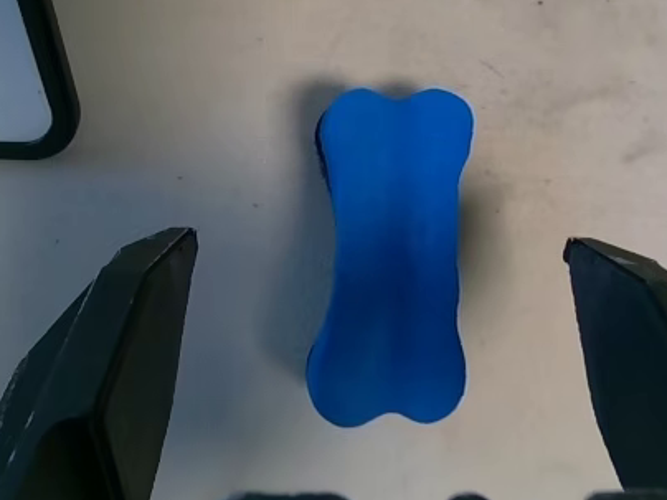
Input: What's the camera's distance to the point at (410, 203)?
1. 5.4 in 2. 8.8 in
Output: 1
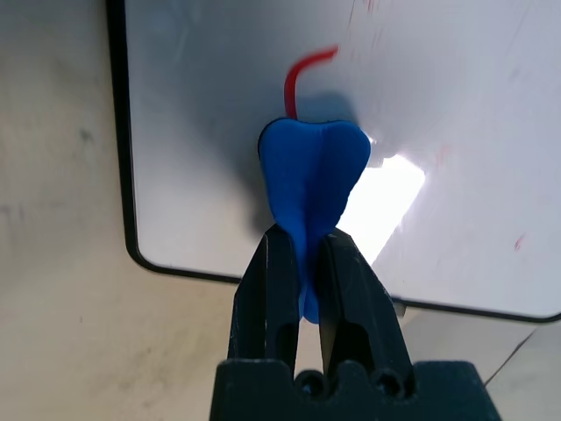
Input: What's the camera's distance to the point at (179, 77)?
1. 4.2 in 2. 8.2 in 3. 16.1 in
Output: 1
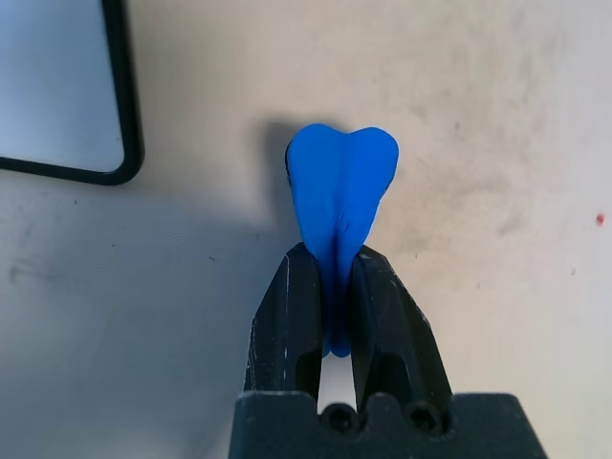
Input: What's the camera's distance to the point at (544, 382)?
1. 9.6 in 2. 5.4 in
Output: 2
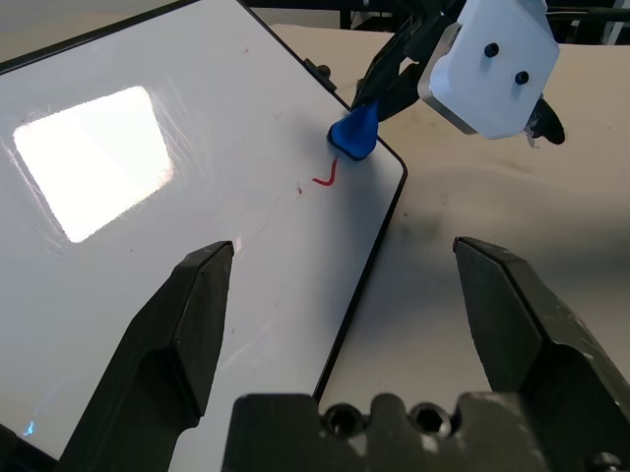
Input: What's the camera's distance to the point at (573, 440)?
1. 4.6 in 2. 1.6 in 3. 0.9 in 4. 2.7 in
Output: 4
